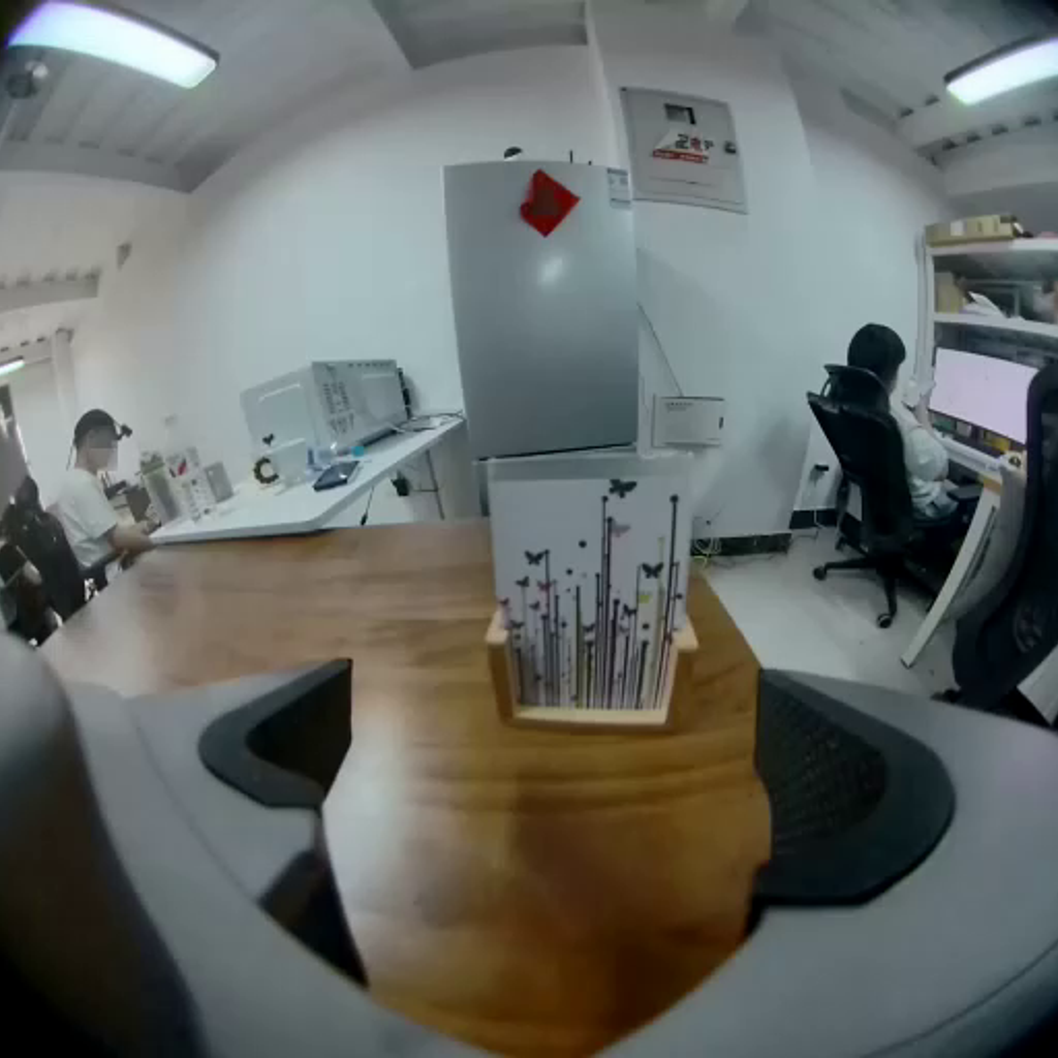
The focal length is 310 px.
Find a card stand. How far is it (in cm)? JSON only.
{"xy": [589, 623], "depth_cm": 15.2}
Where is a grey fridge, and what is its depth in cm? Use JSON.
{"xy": [542, 333], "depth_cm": 79.0}
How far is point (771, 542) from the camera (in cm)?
149.7
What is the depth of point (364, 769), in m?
0.138
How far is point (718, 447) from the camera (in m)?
1.295
